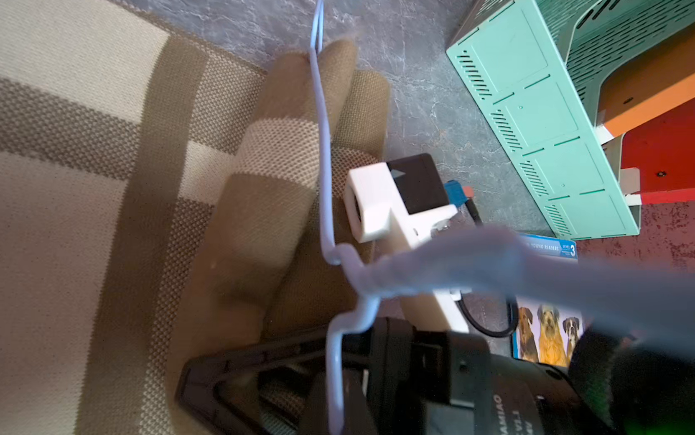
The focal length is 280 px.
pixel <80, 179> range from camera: 12.5 cm
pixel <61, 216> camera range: 11.9 cm
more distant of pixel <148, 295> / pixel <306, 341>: pixel <148, 295>
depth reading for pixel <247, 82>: 18.2 cm
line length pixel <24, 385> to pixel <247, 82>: 17.5 cm
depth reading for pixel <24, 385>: 10.5 cm
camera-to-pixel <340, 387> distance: 8.0 cm
